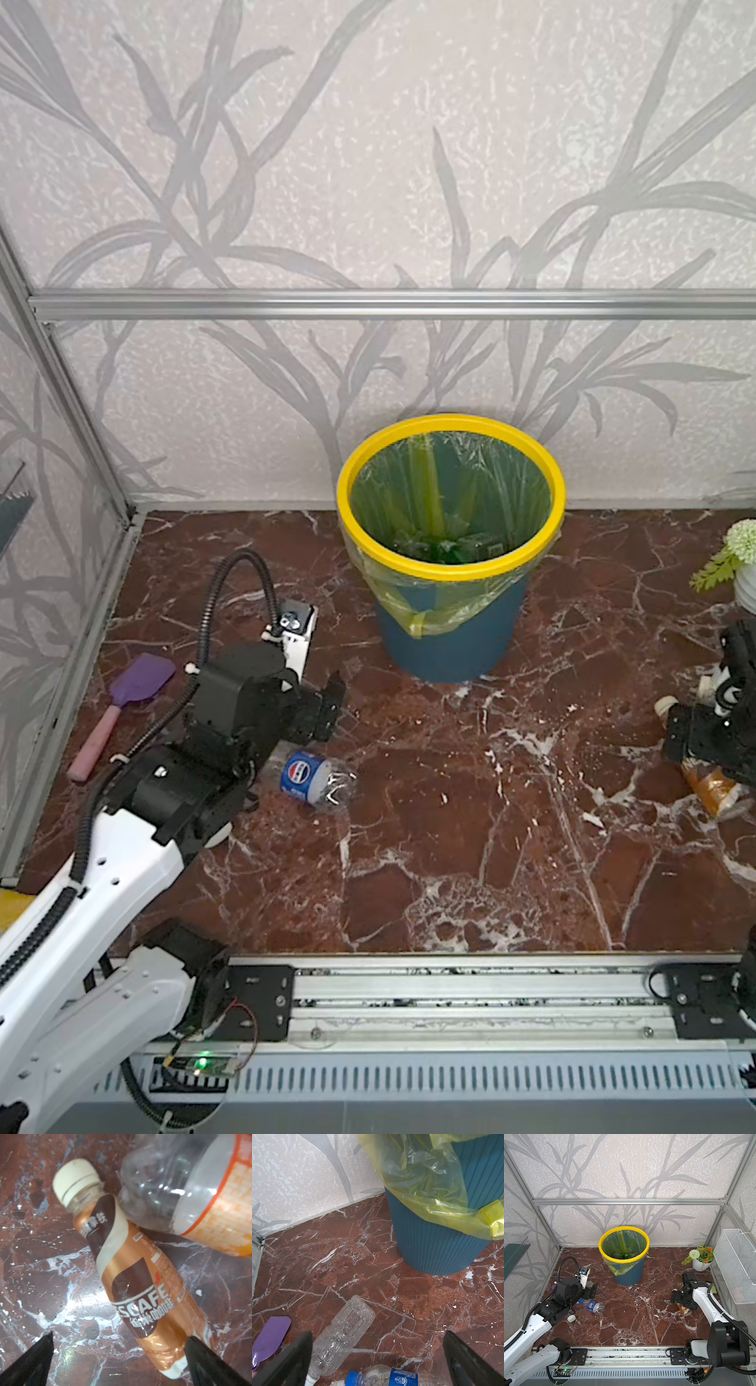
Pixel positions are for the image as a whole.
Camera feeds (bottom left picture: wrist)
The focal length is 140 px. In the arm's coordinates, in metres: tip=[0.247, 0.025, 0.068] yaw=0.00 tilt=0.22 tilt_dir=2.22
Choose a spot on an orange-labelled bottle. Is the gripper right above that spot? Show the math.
Orange-labelled bottle: pixel (226, 1199)
Where the gripper would land: (126, 1293)
Gap right in the picture ≈ 0.050 m
Gap up in the picture ≈ 0.082 m
Picture right, in the arm's axes = (cos(yaw), sin(yaw)) = (cos(0.00), sin(0.00)) = (1.000, 0.000)
Picture up, in the arm's axes = (-sin(yaw), cos(yaw)) = (0.000, 1.000)
Move = gap right × picture right + gap up × picture up = 0.050 × (1.000, 0.000) + 0.082 × (0.000, 1.000) = (0.050, 0.082) m
Goal = tip + move = (0.247, 0.025) + (0.050, 0.082) = (0.297, 0.107) m
Length of the move = √(0.050² + 0.082²) = 0.096 m
Lined up (within 0.02 m)? 0.096 ≥ 0.02, so no
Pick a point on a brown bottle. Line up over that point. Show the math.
Brown bottle: pixel (143, 1291)
Where the gripper would land: (126, 1293)
Gap right in the picture ≈ 0.015 m
Gap up in the picture ≈ 0.029 m
Picture right, in the arm's axes = (cos(yaw), sin(yaw)) = (cos(0.00), sin(0.00)) = (1.000, 0.000)
Picture up, in the arm's axes = (-sin(yaw), cos(yaw)) = (0.000, 1.000)
Move = gap right × picture right + gap up × picture up = 0.015 × (1.000, 0.000) + 0.029 × (0.000, 1.000) = (0.015, 0.029) m
Goal = tip + move = (0.247, 0.025) + (0.015, 0.029) = (0.262, 0.054) m
Length of the move = √(0.015² + 0.029²) = 0.033 m
Lined up already (within 0.02 m)? 0.033 ≥ 0.02, so no
